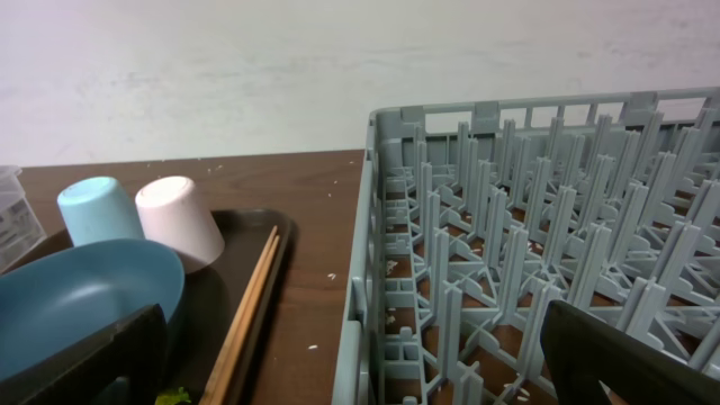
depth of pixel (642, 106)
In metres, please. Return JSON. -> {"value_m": 0.436}
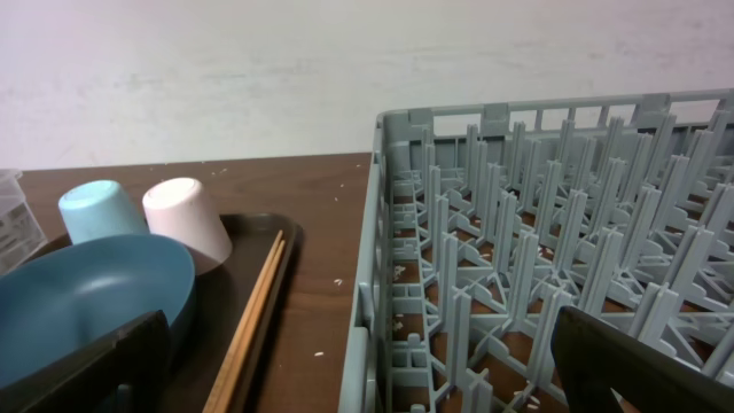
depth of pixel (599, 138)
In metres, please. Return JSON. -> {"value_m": 0.451}
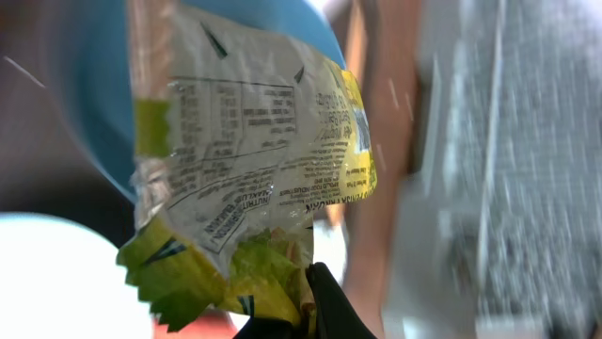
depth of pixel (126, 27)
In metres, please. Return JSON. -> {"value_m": 0.218}
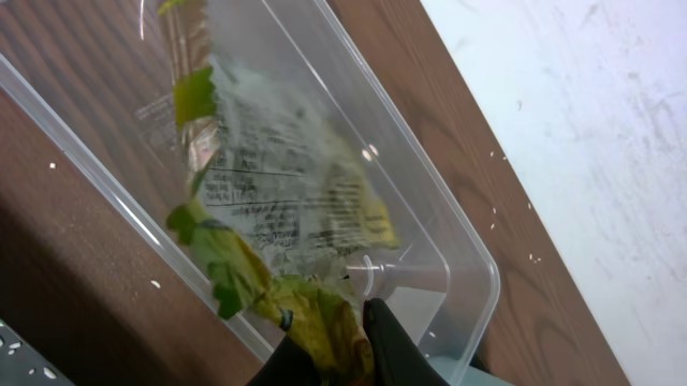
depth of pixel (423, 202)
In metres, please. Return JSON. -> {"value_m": 0.218}
